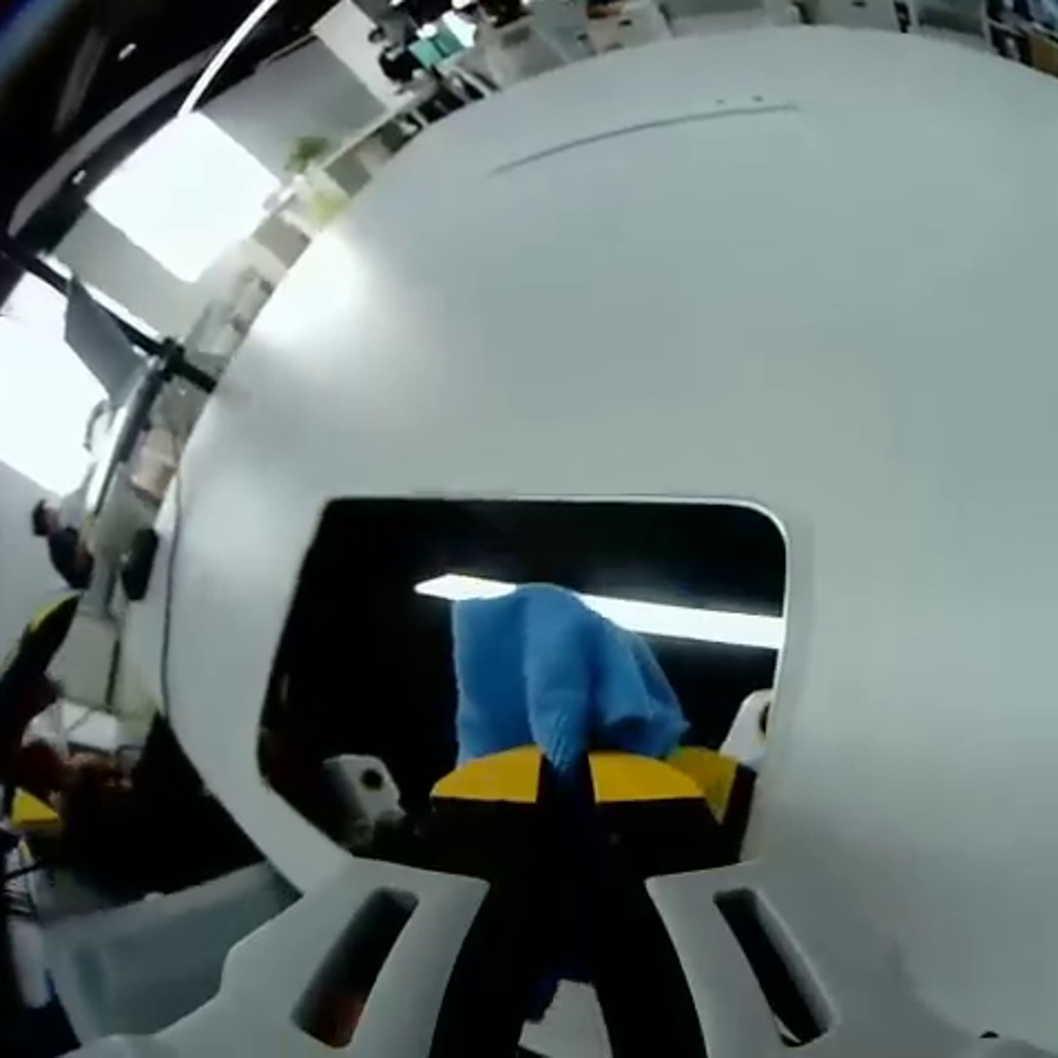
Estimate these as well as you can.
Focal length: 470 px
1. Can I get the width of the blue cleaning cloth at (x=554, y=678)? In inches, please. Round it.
A grasp on the blue cleaning cloth at (x=554, y=678) requires a jaw opening of about 2in.
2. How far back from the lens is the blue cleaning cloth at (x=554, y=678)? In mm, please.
The camera sees the blue cleaning cloth at (x=554, y=678) at a depth of 108mm.
